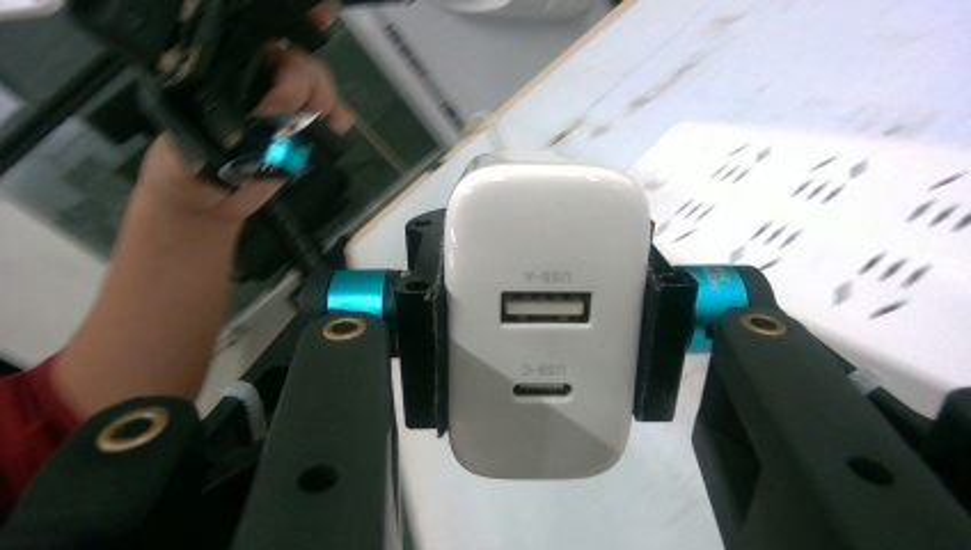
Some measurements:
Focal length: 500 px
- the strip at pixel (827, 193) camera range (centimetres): 19.2
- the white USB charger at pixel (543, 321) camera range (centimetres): 8.9
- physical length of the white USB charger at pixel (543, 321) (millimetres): 58
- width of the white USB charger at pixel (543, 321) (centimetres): 3.3
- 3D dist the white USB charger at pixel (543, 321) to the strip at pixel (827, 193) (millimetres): 166
